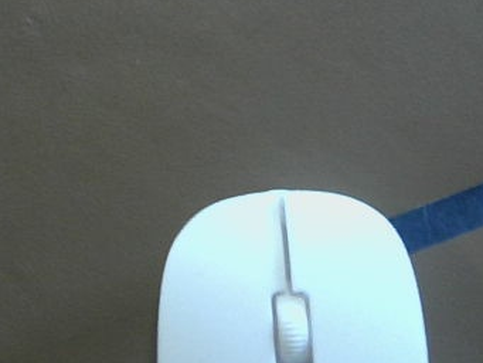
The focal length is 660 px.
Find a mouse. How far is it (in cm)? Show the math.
Pixel: (230, 332)
Endpoints: (159, 317), (422, 317)
Span in the image = 422 - 159 = 263 px
Actual span: about 5.5 cm
Depth = focal length * actual span / span in the image = 660 * 5.5 / 263 = 13.8 cm
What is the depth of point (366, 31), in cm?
15.7
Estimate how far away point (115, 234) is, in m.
0.16
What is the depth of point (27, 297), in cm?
15.7
